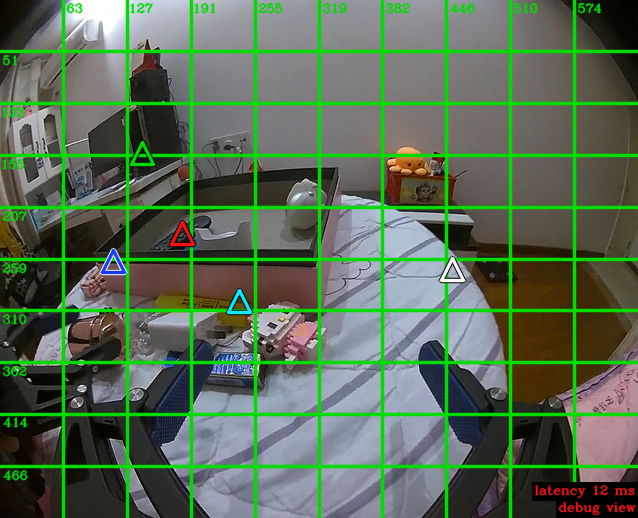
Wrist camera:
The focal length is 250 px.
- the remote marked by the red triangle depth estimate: 29 cm.
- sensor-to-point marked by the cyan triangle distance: 20 cm.
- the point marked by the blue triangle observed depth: 20 cm.
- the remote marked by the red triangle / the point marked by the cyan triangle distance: 17 cm.
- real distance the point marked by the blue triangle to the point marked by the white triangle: 36 cm.
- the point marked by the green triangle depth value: 87 cm.
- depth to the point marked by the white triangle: 22 cm.
